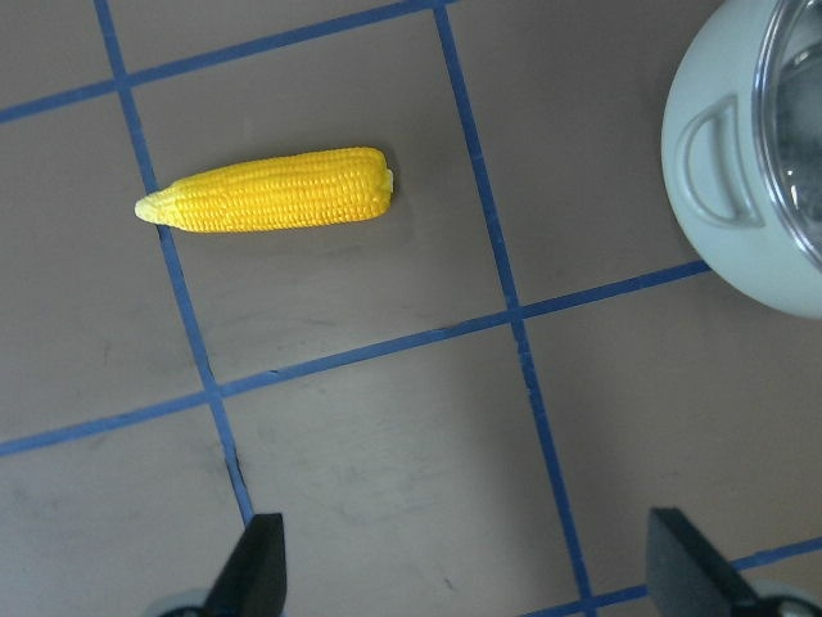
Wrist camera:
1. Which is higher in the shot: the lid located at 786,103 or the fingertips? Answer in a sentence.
In the shot, the lid located at 786,103 appears higher than the fingertips.
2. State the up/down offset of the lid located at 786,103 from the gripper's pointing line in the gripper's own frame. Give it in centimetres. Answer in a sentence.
From the hand camera's perspective, the lid located at 786,103 is offset from the gripper centerline by 17.1 centimetres up.
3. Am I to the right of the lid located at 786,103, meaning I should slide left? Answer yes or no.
no
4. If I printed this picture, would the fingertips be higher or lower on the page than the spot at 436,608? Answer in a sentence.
In the picture, the fingertips appear higher than the spot at 436,608.
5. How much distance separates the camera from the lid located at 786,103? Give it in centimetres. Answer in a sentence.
The lid located at 786,103 is at a depth of 40.1 centimetres.
